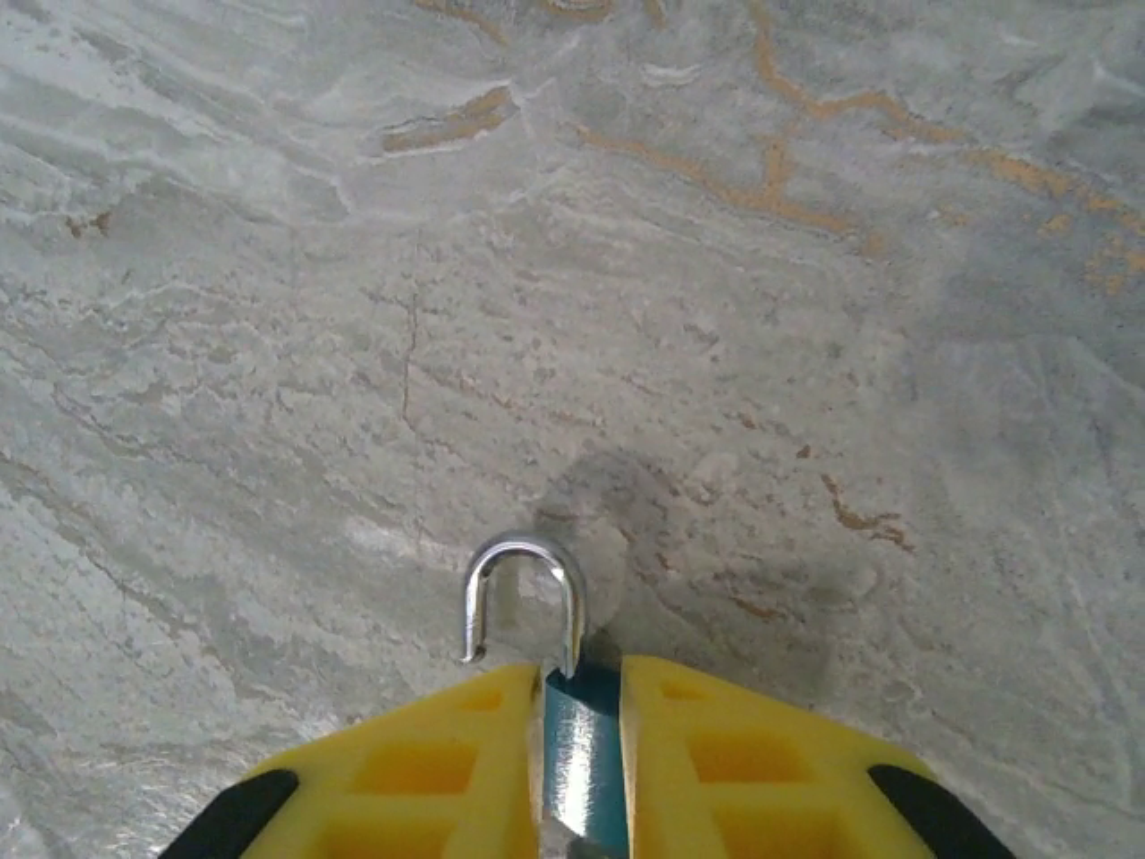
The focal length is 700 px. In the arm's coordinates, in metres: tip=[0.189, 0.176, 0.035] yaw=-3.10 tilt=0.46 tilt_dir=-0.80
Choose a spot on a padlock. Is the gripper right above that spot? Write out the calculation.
Padlock: at (584, 759)
Going straight down, the gripper lands at: (627, 628)
Gap right in the image ≈ -0.005 m
Gap up in the image ≈ -0.018 m
Image right, in the arm's axes = (cos(yaw), sin(yaw)) = (cos(-3.10), sin(-3.10)) = (-0.999, -0.042)
Image up, in the arm's axes = (-sin(yaw), cos(yaw)) = (0.042, -0.999)
Move = gap right · image right + gap up · image up = -0.005 · (-0.999, -0.042) + (-0.018) · (0.042, -0.999) = (0.004, 0.018) m
Goal = tip + move = (0.189, 0.176) + (0.004, 0.018) = (0.193, 0.194) m
Length of the move = √(0.004² + 0.018²) = 0.018 m
Lined up (within 0.02 m)? 0.018 < 0.02, so yes
